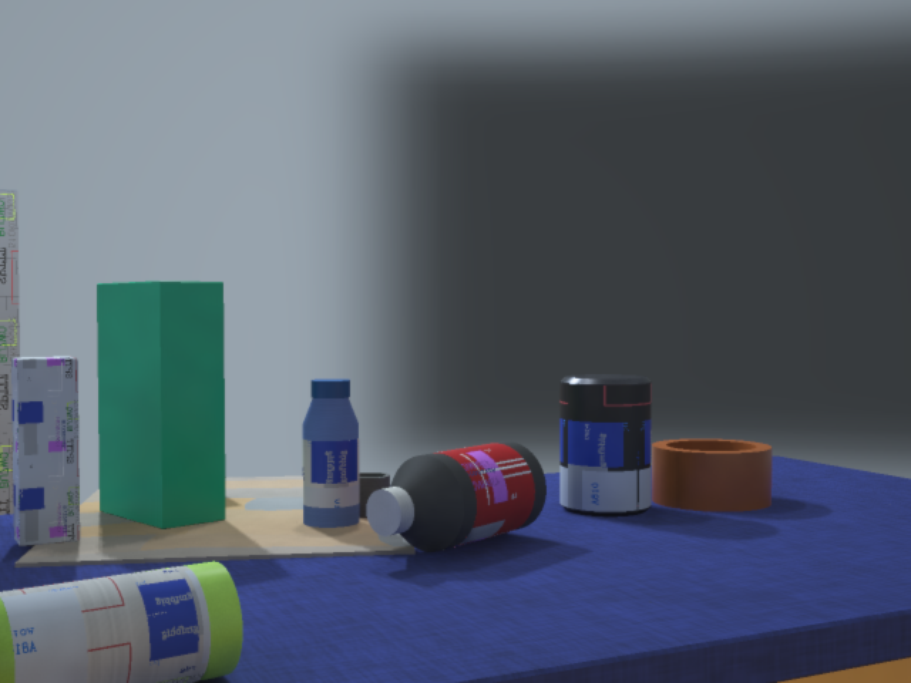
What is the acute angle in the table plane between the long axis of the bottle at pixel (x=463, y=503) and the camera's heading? 38 deg.
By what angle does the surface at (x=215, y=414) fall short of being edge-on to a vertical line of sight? 0 deg.
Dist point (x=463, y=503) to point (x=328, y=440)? 14.7cm.
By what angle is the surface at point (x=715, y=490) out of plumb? 0 deg.
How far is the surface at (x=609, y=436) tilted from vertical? 0 deg.
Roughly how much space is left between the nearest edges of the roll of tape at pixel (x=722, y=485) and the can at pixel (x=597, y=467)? 1.6cm.
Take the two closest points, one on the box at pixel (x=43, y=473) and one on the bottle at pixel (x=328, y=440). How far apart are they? 16.1cm.
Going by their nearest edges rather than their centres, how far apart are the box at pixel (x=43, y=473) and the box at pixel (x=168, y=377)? 5.4cm.
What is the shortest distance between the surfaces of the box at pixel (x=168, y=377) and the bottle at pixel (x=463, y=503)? 16.3cm.
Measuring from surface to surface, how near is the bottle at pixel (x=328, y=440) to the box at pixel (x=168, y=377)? 6.2cm.
